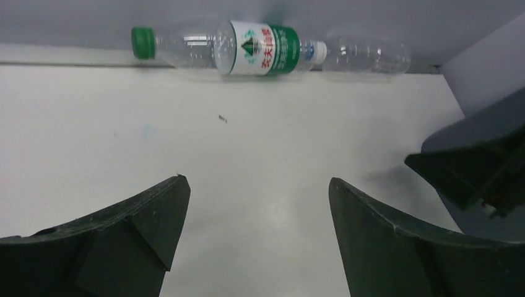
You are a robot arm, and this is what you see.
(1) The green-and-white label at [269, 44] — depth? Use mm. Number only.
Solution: 316
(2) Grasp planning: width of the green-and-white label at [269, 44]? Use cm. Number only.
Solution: 5.8
